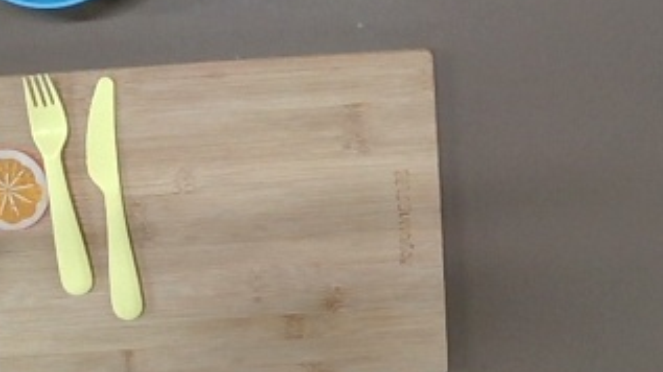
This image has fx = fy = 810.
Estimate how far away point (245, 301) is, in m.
0.58
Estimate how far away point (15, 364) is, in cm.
58.9
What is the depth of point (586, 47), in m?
0.57
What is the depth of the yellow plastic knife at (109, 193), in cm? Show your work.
True size ≈ 16.6 cm
Edges: (95, 89), (126, 319)
Size in pixels = √((126 - 95)² + (319 - 89)²) = 232 px
Distance = focal length × true size / size in pixels = 810 × 16.6 / 232 = 58.0 cm
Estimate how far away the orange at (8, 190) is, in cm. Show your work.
True size ≈ 5.5 cm
Edges: (8, 151), (8, 228)
Size in pixels = 228 - 151 = 77 px
Distance = focal length × true size / size in pixels = 810 × 5.5 / 77 = 57.9 cm
